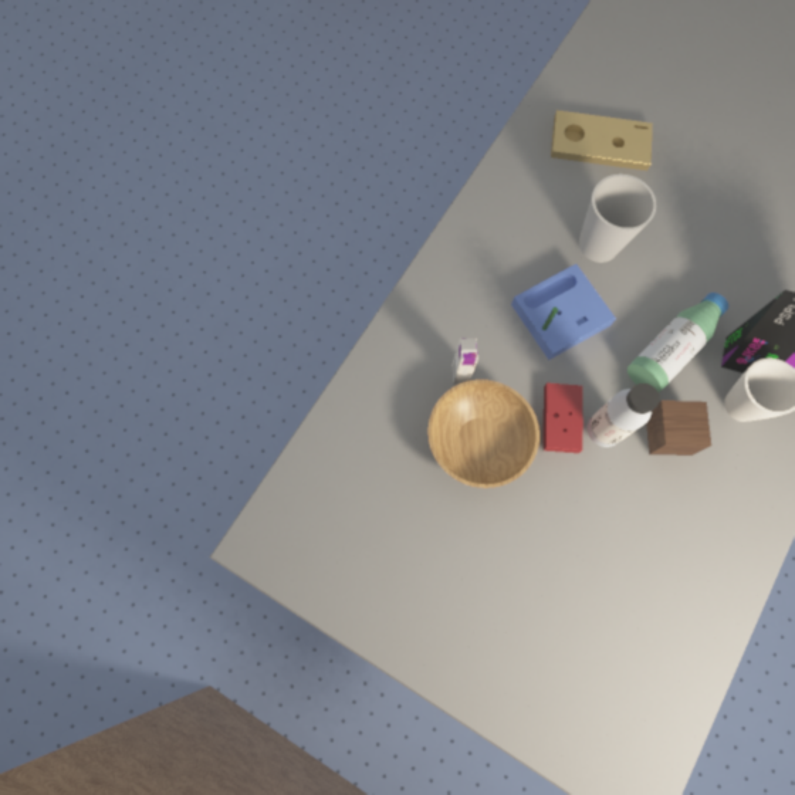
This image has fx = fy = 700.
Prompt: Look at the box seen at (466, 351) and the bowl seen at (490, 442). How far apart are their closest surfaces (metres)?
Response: 0.007

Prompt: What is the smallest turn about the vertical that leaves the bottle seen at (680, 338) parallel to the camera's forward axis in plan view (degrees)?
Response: 40

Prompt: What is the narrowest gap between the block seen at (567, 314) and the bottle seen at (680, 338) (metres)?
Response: 0.050

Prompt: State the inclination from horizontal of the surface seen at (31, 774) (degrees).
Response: 90

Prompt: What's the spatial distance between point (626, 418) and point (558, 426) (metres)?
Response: 0.101

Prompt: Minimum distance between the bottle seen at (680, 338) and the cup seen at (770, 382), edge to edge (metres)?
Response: 0.056

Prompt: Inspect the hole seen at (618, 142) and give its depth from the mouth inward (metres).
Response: 0.013

